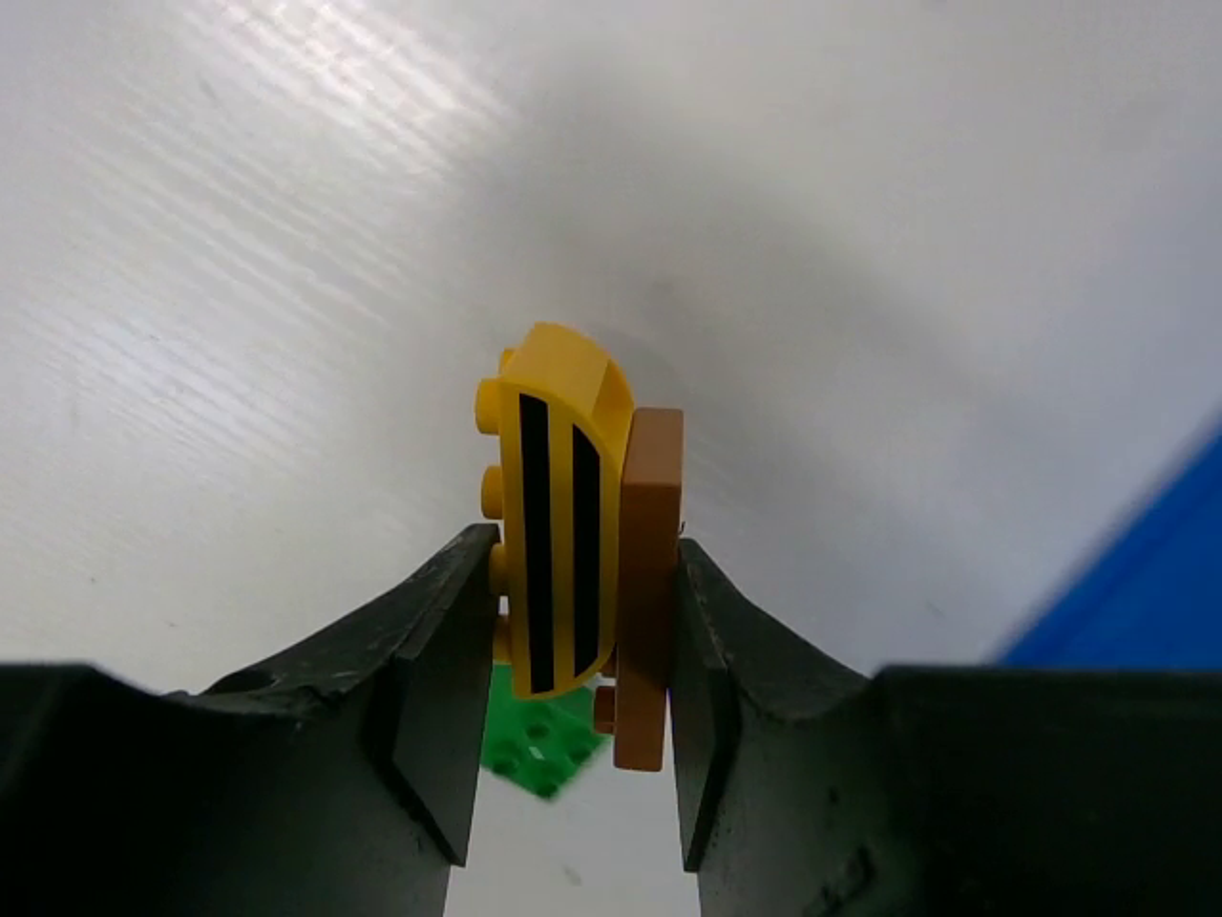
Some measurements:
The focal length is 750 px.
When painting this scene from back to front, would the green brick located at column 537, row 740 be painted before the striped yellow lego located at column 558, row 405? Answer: Yes.
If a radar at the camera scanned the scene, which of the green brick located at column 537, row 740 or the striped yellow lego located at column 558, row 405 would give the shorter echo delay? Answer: The striped yellow lego.
